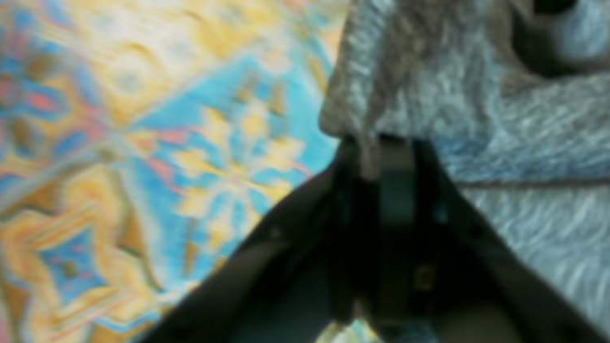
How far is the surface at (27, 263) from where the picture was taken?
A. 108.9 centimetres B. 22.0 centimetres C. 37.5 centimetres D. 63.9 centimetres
B. 22.0 centimetres

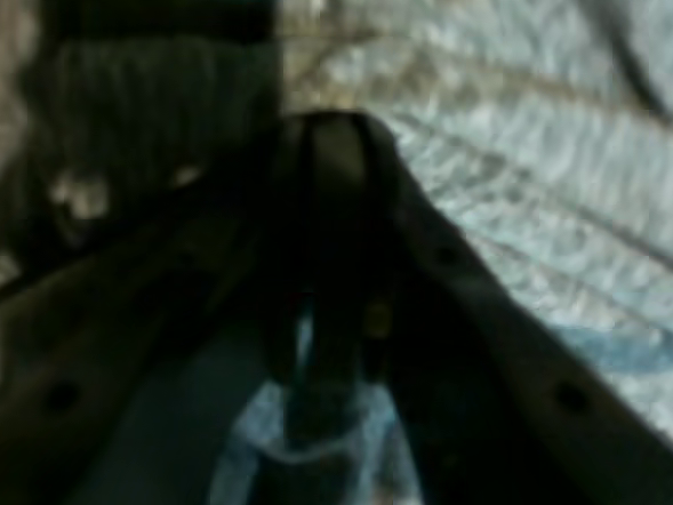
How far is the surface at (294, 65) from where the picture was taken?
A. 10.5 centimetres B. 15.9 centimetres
A. 10.5 centimetres

